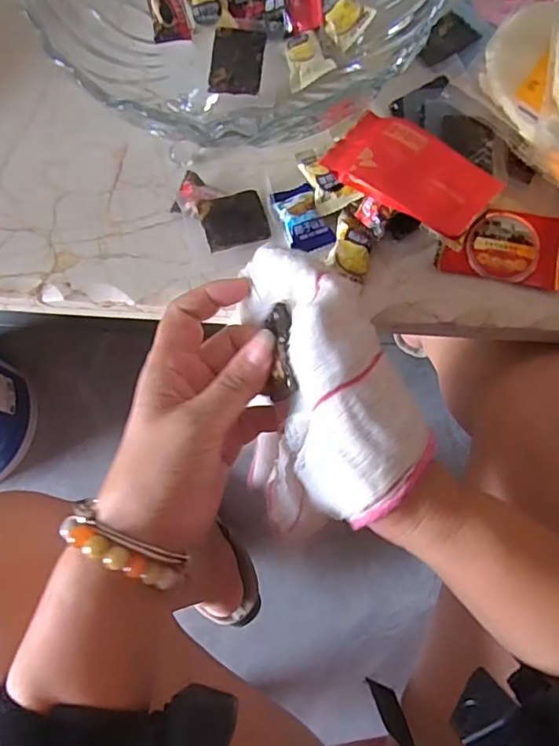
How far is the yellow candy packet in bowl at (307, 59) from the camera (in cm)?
34.3
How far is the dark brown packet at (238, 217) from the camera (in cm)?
35.0
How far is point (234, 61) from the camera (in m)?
0.339
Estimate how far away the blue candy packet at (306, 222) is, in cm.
34.9
